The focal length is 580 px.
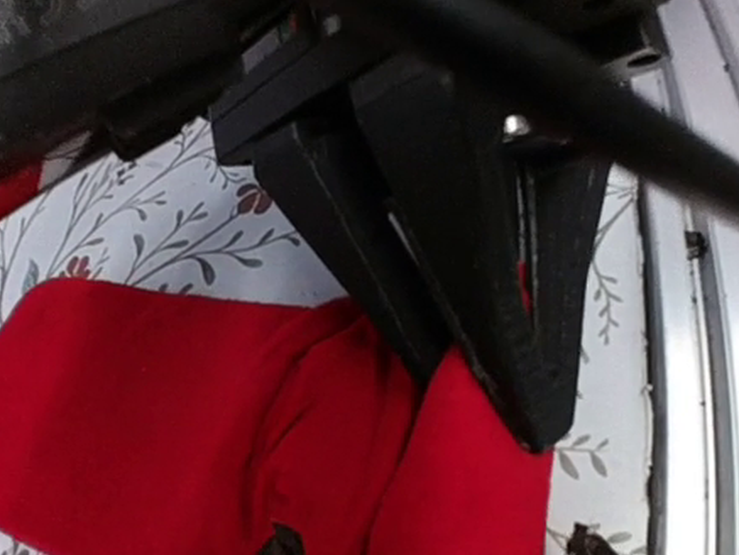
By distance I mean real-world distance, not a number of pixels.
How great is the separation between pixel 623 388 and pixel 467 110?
8.4cm

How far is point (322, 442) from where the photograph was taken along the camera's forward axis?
0.428 ft

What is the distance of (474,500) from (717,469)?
6.4 centimetres

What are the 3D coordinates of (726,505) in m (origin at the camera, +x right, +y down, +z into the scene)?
(0.080, 0.053, 0.107)

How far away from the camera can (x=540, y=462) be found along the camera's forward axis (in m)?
0.11

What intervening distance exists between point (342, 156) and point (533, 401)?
5.8cm

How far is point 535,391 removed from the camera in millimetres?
104

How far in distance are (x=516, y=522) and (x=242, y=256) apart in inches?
4.52

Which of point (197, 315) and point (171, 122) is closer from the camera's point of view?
point (171, 122)

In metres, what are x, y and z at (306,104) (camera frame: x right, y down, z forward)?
(-0.012, -0.031, 0.101)

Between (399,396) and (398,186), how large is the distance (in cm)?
5.7

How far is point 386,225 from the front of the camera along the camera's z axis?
0.11 m

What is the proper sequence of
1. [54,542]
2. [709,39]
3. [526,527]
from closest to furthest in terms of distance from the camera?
1. [526,527]
2. [54,542]
3. [709,39]

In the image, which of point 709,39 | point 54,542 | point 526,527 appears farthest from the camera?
point 709,39

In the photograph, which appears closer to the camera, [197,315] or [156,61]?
[156,61]

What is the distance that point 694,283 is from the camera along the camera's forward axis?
140 millimetres

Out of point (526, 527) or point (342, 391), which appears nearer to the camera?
point (526, 527)

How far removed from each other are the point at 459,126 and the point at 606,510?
9.0 cm

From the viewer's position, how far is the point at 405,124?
88mm

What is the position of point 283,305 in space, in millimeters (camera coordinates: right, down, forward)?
(-24, 8, 158)

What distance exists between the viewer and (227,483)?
132mm

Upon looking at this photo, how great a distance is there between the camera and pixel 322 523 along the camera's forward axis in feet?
0.40

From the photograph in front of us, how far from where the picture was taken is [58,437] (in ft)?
0.48
